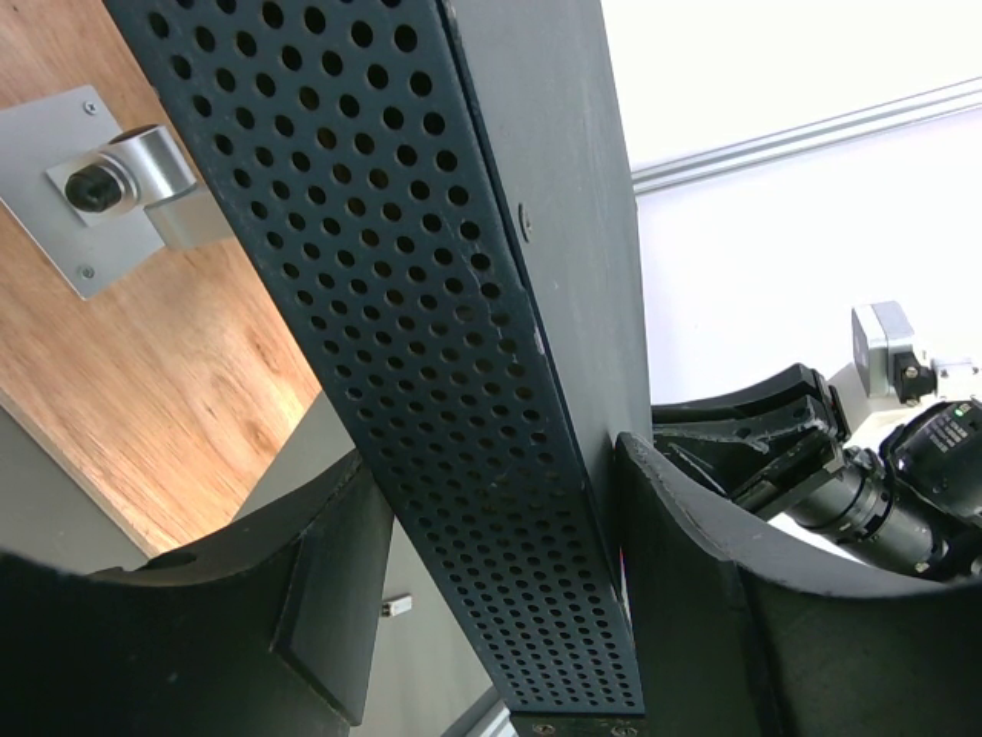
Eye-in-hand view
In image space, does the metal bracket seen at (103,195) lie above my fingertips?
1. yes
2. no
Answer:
1.
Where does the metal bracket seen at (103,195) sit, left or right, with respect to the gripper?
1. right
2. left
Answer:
2.
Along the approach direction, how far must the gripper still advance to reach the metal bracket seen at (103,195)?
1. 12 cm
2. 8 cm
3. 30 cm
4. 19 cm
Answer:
4.
